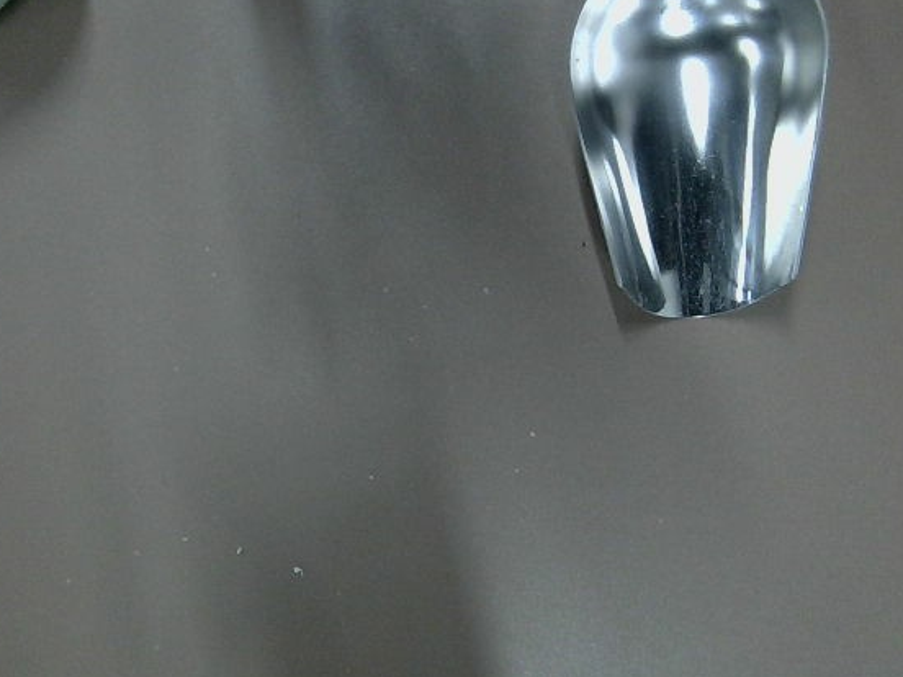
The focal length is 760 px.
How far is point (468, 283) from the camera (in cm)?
32.4
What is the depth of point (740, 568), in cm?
30.1
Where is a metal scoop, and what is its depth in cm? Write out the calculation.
Pixel: (699, 64)
Edge pixels: (576, 109), (820, 109)
Size in pixels = 820 - 576 = 244 px
Real size ≈ 9.0 cm
Distance = focal length · real size / size in pixels = 760 · 9.0 / 244 = 28.0 cm
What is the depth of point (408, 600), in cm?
31.3
